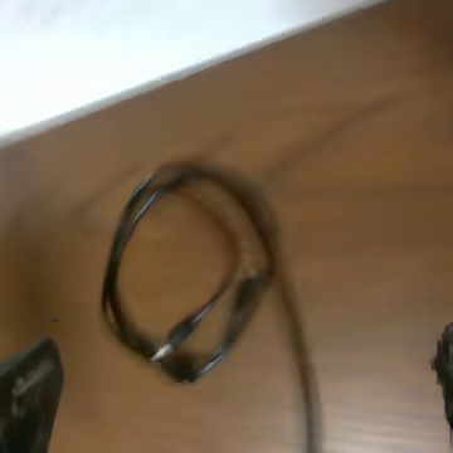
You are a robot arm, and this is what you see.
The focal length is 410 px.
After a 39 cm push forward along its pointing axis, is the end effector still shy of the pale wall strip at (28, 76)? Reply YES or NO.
NO

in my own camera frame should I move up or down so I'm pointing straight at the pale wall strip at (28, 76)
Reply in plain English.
Up in the wrist-cam view.

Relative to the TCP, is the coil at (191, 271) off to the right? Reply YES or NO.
NO

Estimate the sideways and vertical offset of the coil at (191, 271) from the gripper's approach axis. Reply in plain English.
Move 3.6 cm to the left and 9.0 cm down.

